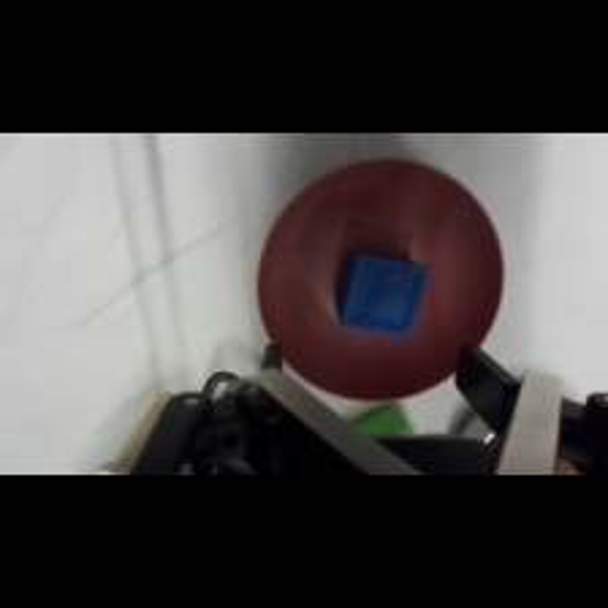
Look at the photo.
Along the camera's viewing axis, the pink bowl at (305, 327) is 280 mm out.
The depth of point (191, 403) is 100 mm.
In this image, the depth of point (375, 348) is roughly 291 mm.
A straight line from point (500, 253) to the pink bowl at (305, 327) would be 155 mm long.
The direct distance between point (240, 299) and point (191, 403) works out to 203 mm.
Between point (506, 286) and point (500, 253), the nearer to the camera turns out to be point (500, 253).
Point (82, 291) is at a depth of 296 mm.
